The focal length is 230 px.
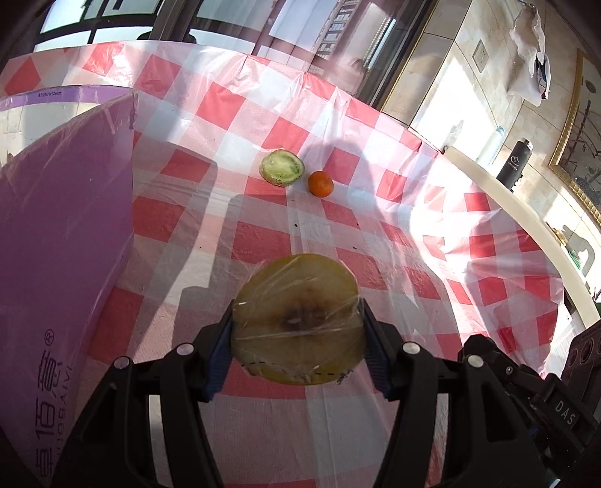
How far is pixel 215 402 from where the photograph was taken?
102mm

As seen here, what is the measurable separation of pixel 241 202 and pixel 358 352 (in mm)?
214

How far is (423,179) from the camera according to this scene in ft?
1.31

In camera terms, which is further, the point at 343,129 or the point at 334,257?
the point at 343,129

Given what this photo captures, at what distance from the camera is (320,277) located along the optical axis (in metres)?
0.11

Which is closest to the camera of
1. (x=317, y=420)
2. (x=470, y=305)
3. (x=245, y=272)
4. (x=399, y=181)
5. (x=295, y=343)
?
(x=295, y=343)

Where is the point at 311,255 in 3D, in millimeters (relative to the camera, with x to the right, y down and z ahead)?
(6, 4, 120)

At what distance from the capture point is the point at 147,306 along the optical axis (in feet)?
0.41

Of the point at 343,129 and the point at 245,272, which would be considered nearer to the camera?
the point at 245,272

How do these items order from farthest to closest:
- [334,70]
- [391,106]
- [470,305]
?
[334,70], [391,106], [470,305]

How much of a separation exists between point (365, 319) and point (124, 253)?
0.16 meters

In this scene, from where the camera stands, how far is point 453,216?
406 mm

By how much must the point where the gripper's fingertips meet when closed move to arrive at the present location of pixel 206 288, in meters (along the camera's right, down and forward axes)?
(-0.068, -0.005, 0.028)

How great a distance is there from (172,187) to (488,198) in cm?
57.3

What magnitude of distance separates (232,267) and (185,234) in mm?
54

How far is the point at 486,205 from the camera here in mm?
368

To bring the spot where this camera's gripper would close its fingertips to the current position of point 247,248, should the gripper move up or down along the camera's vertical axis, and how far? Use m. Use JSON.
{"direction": "up", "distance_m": 0.034}

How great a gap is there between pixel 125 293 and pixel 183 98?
266 mm

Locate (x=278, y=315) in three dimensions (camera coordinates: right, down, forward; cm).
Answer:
(-0.9, 3.0, 9.8)

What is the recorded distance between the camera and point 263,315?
0.10 m

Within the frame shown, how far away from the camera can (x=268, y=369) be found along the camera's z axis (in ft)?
0.27

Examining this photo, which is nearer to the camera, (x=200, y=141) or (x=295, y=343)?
(x=295, y=343)

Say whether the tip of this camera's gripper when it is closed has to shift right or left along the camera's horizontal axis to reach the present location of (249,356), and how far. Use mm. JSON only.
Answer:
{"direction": "left", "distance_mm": 20}

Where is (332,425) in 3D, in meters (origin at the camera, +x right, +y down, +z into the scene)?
(0.021, 0.114, 0.115)

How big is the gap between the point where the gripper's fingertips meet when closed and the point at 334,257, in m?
0.13

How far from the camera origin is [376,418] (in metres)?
0.13

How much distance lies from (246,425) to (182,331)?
0.07m
